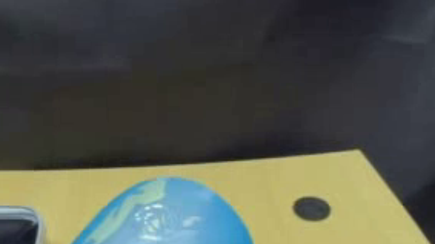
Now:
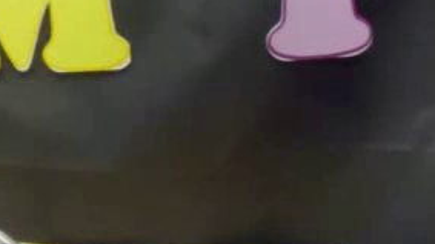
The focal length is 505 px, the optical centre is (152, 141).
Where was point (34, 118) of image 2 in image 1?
[26, 15]
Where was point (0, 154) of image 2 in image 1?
out of view
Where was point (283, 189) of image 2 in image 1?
[307, 81]
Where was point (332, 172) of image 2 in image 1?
[356, 63]
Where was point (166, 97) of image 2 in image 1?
out of view
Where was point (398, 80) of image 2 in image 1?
out of view
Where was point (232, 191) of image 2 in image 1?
[254, 84]
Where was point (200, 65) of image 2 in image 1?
out of view
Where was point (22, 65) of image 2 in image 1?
out of view
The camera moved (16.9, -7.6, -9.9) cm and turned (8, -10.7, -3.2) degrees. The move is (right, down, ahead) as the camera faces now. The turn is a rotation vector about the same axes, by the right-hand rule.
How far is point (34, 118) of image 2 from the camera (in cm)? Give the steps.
Match in image 1: (26, 15)
Lens distortion: too large to triangulate
Depth by eye ≈ 87.2 cm
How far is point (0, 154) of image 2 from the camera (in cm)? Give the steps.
Match in image 1: out of view, so can't triangulate
Depth by eye ≈ 91.6 cm
